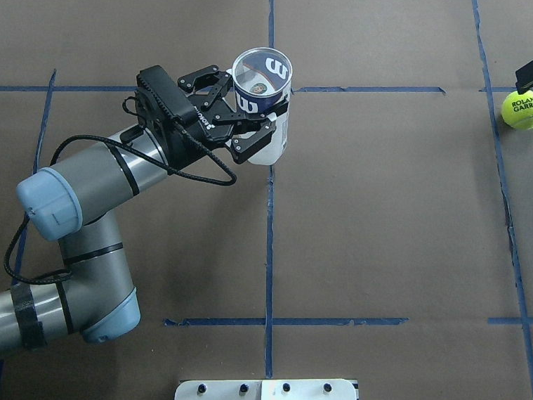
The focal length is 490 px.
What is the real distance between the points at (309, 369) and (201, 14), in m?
0.658
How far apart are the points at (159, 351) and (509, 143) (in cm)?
67.4
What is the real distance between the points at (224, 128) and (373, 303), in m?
0.374
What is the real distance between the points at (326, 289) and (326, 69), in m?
0.391
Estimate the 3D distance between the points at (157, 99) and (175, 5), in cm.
49.7
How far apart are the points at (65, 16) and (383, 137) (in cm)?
64.4
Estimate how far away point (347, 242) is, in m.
0.798
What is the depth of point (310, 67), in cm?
91.3
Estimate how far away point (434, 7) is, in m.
0.967
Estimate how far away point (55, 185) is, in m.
0.516
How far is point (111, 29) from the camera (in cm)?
93.9
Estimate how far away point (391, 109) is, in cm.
89.0
